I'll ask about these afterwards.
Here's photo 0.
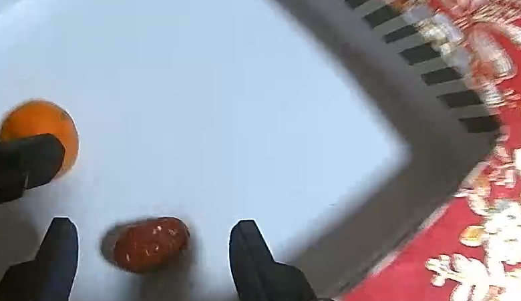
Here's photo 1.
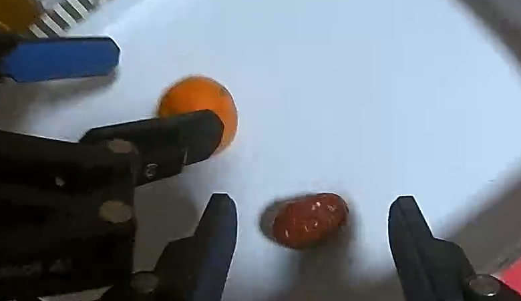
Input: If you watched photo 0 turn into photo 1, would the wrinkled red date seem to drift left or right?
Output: right
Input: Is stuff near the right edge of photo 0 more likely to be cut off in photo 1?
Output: yes
